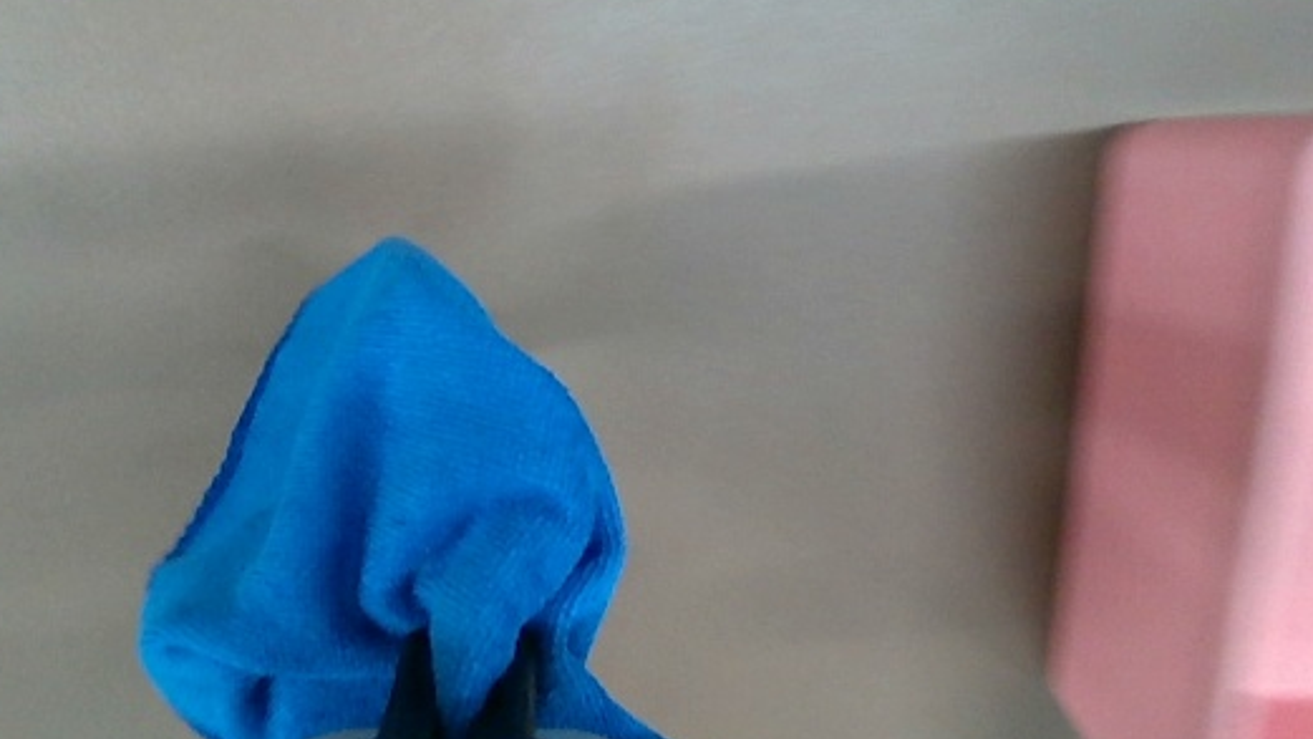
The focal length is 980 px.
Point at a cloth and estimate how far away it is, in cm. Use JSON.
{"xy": [412, 482], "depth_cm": 13.6}
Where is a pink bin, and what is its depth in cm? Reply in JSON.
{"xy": [1190, 664], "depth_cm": 27.3}
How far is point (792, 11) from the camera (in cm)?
30.4
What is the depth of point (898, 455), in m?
0.343
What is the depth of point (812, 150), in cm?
31.5
